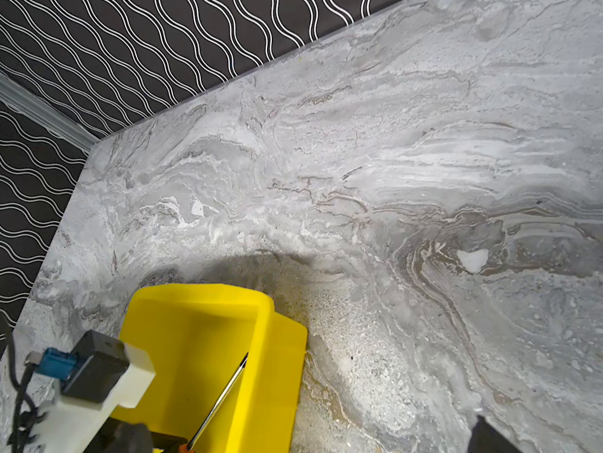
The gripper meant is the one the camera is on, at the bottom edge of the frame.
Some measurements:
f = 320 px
Right now, the thin shaft is 23 cm from the gripper tips.
